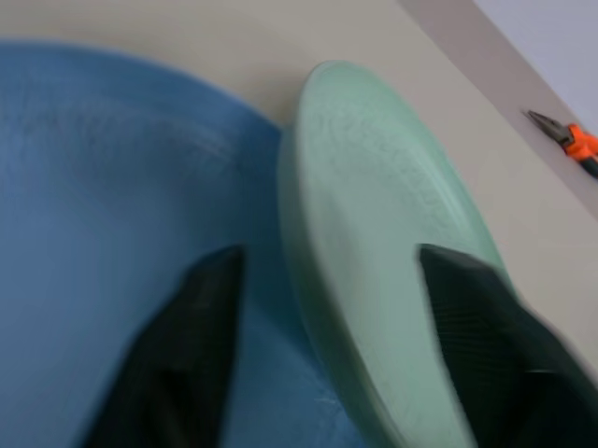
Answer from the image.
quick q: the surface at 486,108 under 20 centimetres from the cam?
no
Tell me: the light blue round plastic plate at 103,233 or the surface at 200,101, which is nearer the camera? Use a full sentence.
In the comparison between the light blue round plastic plate at 103,233 and the surface at 200,101, the closer to the camera is the light blue round plastic plate at 103,233.
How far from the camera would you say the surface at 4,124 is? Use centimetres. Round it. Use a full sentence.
The distance from the camera to the surface at 4,124 is 11 centimetres.
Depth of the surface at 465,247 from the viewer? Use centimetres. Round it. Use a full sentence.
The surface at 465,247 appears at a camera distance of 23 centimetres.
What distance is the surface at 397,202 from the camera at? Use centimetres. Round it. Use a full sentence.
The surface at 397,202 appears at a camera distance of 21 centimetres.
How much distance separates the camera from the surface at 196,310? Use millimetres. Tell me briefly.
The surface at 196,310 is at a depth of 69 millimetres.
